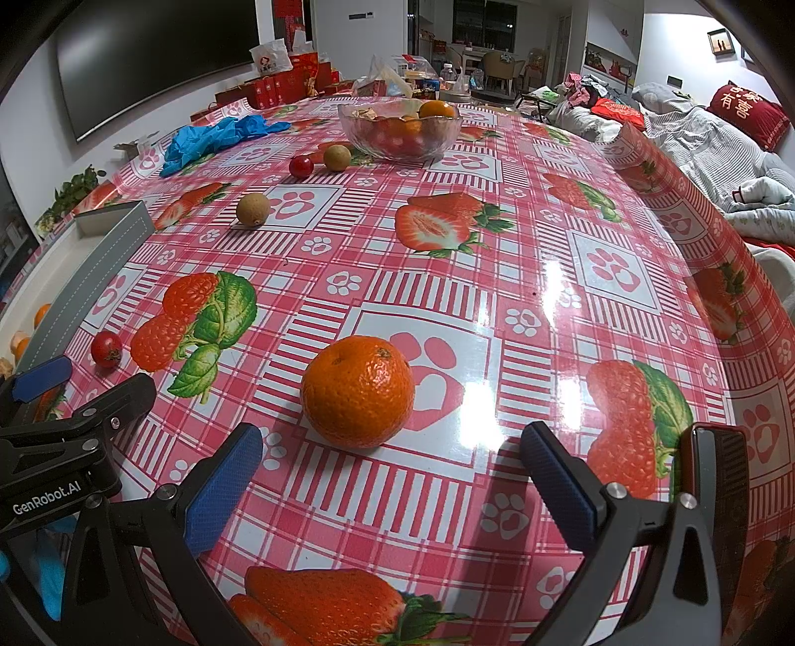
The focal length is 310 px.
Is the orange near x=357, y=386 broader than 3.2 in? True or false?
False.
With respect to the orange near x=357, y=386, what is the relative position of the cherry tomato near x=302, y=167 along the camera's left/right, up/down and forward/back axes?
Left: 2.6 in, up: 6.5 in, forward: 5.6 in.
